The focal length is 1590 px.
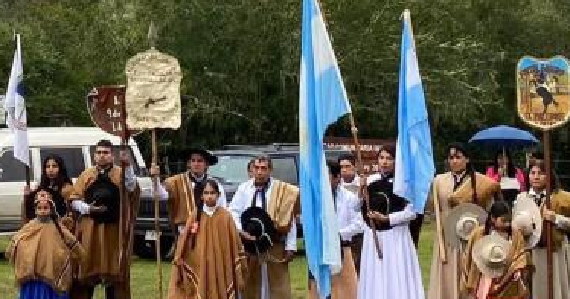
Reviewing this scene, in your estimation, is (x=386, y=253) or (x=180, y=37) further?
(x=180, y=37)

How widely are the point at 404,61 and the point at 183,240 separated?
2.40 meters

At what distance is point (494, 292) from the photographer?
1249 centimetres

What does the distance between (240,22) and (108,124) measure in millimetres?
21803

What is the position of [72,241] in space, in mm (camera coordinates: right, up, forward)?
(-1880, -816, 14043)

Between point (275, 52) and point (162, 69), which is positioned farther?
point (275, 52)

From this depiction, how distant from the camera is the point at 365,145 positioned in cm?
2832

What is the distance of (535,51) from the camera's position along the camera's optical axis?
1849 inches

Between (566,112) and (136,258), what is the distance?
11024 mm

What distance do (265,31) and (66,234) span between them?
72.3 ft

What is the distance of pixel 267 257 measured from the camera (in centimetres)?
1418

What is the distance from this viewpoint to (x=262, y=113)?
36.3m

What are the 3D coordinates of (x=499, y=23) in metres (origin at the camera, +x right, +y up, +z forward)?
(6.36, 3.74, 47.43)

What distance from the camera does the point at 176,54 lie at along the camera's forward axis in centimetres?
3632

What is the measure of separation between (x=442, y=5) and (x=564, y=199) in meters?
27.3

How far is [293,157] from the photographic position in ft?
76.7

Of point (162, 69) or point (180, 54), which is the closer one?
point (162, 69)

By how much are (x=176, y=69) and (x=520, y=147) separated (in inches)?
804

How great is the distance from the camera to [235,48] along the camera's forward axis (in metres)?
36.1

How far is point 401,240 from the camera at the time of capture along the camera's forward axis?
1367 centimetres

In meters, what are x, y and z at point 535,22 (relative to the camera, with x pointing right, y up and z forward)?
(7.32, 3.72, 46.66)
